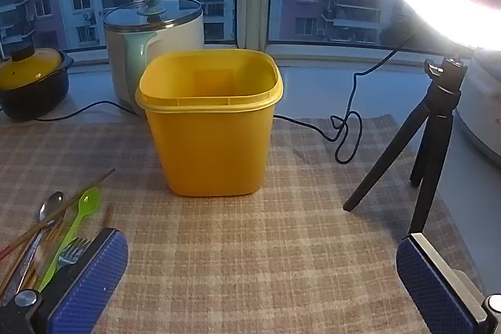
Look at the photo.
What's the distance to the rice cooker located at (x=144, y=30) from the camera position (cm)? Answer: 42.9 centimeters
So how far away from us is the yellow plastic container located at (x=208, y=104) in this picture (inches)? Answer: 11.3 inches
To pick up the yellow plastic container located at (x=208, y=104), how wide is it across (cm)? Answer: 12.0 centimeters
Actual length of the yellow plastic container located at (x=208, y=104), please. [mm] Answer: 172 millimeters
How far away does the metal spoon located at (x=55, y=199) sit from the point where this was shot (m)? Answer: 0.341 meters
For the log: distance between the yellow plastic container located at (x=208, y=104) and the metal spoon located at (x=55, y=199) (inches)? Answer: 9.4 inches
